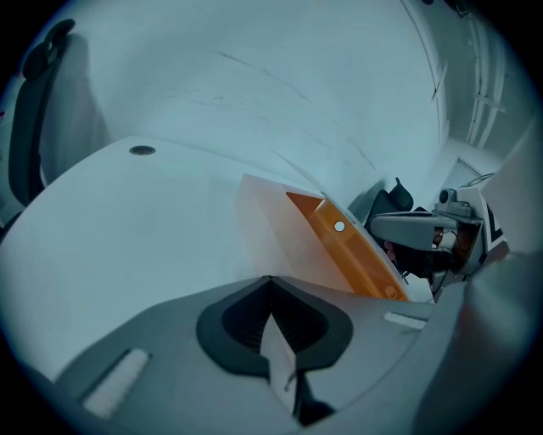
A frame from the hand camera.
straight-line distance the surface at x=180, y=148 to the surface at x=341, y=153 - 0.68 m
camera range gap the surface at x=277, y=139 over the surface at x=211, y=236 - 0.25 m
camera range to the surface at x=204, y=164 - 0.32 m
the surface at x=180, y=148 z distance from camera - 0.32 m
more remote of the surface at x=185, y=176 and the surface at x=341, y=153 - the surface at x=341, y=153
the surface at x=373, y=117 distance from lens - 0.45 m
